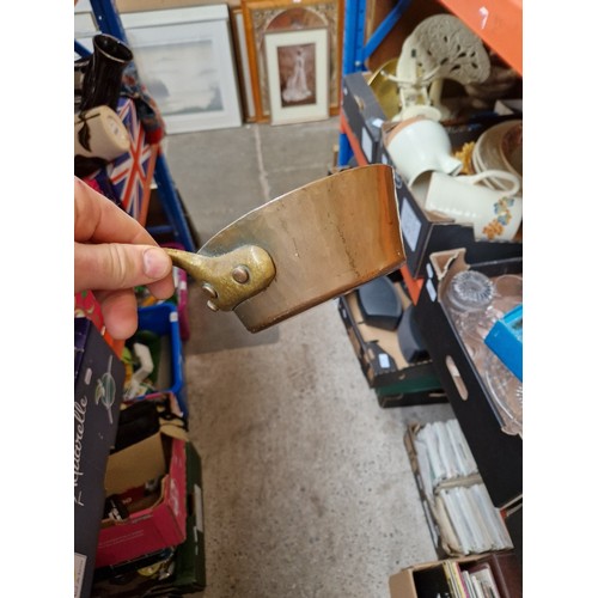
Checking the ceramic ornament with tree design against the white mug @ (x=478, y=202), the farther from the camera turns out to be the ceramic ornament with tree design.
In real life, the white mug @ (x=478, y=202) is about 17.1 cm long.
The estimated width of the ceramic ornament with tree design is 17.1 cm.
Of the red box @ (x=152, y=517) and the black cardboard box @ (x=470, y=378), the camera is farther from the red box.
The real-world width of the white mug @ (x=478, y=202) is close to 11.7 cm.
